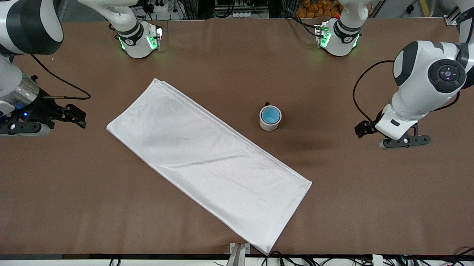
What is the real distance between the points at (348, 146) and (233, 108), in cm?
55.1
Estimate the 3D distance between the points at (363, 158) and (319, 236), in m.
0.390
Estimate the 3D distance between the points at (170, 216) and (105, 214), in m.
0.273
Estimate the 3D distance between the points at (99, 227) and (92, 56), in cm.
86.6
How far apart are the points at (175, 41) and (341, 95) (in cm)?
89.1
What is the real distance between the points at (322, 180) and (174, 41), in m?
1.010
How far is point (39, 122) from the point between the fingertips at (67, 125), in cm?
7.1
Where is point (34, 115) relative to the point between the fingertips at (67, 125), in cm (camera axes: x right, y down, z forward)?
1.8, -1.9, -14.0
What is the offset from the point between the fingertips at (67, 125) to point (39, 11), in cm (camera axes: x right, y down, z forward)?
11.8, -21.0, -24.8
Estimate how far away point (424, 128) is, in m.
1.114
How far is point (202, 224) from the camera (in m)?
0.991
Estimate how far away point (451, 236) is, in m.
0.951
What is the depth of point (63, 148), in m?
1.116
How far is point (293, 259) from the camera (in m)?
0.946
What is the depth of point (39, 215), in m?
1.014
